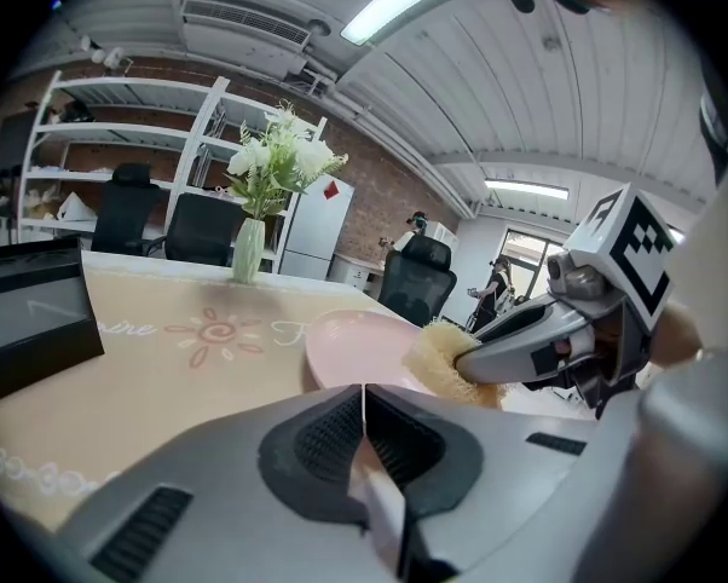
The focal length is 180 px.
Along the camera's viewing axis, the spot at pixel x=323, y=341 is 215 mm out.
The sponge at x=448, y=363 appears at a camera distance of 136 mm.
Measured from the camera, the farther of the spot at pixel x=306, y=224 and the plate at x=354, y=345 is the spot at pixel x=306, y=224.
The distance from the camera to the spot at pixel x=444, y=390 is 126 mm.
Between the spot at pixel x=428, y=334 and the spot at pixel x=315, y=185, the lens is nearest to the spot at pixel x=428, y=334.
